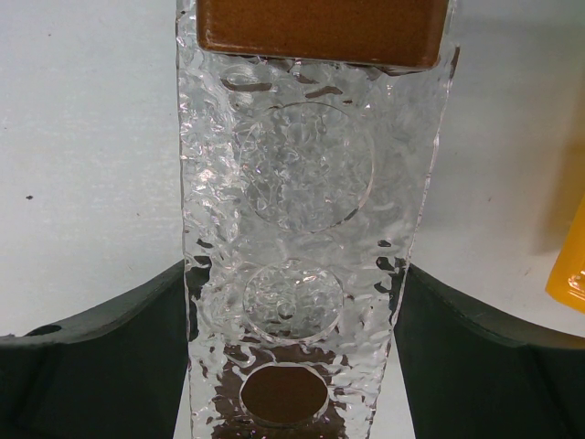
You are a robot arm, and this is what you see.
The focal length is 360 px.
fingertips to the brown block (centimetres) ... 9.0
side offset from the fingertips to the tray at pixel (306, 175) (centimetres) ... 0.4 right
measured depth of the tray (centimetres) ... 10.5
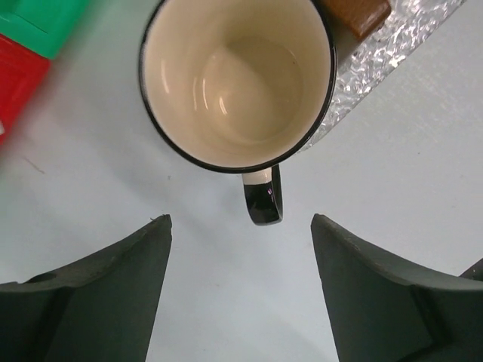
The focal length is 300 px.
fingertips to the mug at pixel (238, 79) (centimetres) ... 10.4
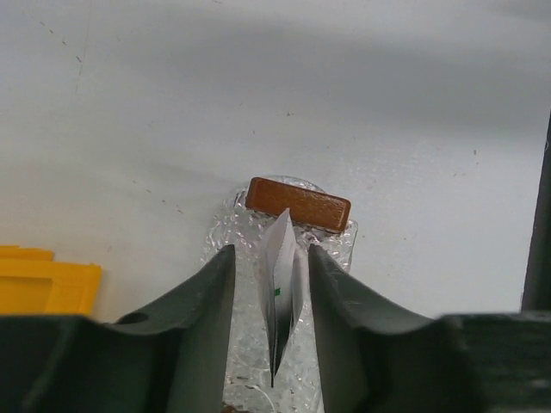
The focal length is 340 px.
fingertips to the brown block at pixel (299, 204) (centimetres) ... 4.8
